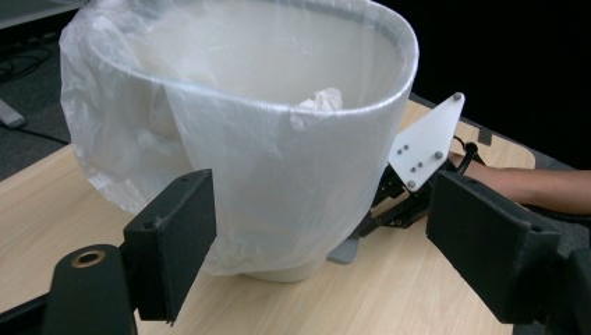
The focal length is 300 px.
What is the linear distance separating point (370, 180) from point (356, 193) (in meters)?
0.015

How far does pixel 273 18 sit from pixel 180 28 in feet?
0.285

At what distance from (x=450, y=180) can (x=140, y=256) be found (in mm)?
85

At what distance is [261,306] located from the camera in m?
0.315

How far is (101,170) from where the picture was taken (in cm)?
20.6

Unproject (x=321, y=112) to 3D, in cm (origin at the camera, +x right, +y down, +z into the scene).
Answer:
(1.2, -2.6, 14.5)

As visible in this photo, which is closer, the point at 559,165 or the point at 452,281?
the point at 452,281

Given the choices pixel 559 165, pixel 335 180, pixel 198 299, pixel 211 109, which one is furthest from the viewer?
pixel 559 165

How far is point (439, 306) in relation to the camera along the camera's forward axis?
1.084 feet

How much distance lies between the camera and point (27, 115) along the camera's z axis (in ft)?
4.770

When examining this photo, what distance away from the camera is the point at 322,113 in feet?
0.476

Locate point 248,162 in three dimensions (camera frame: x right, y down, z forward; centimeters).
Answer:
(-2.4, -0.3, 15.6)

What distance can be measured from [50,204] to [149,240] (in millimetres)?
413

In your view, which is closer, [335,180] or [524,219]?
[524,219]

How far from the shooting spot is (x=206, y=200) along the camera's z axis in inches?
3.66

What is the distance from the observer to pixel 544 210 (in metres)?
0.351

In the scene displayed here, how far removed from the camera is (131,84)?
158 millimetres

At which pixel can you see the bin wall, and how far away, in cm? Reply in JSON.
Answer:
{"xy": [279, 161], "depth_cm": 15.5}
